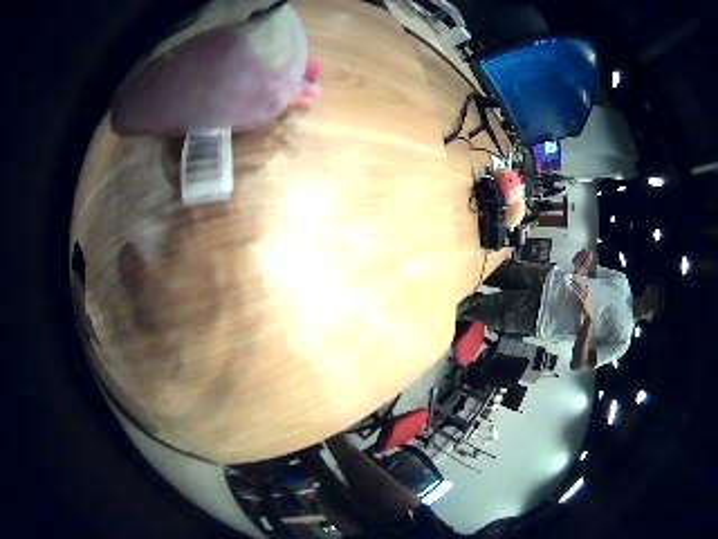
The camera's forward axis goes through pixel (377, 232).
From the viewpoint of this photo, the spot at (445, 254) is 9 inches away.
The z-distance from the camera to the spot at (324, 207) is 5 inches.
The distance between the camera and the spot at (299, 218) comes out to 4 inches.
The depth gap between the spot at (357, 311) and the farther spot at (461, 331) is 32 inches.
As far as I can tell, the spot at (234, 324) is 3 inches from the camera.
